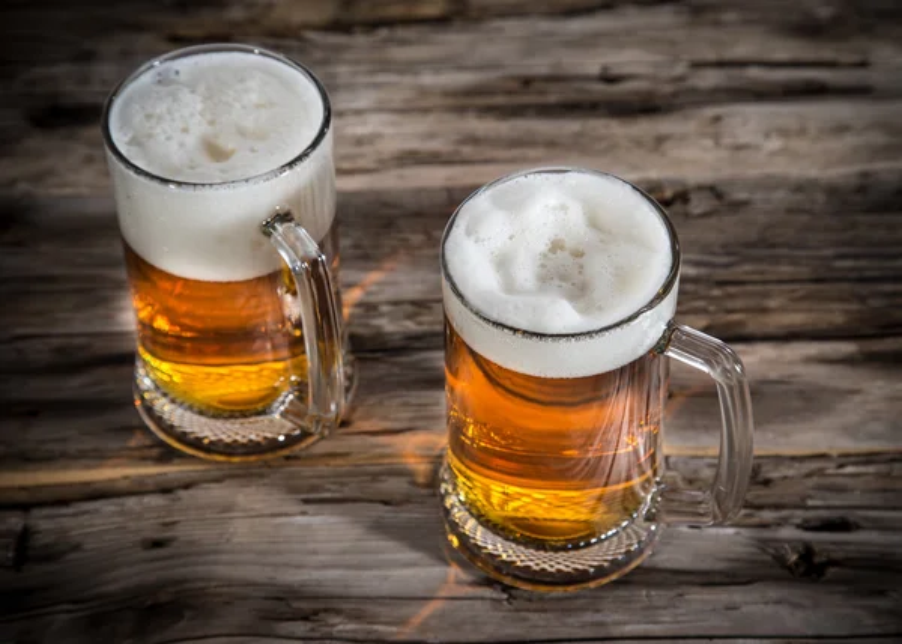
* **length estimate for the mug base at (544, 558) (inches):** 2.9
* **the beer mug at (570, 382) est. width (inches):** 4.1
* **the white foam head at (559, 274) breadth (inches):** 3.1
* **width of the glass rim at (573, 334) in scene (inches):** 3.2
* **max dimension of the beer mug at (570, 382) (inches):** 5.8
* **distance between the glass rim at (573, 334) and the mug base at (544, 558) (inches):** 4.8
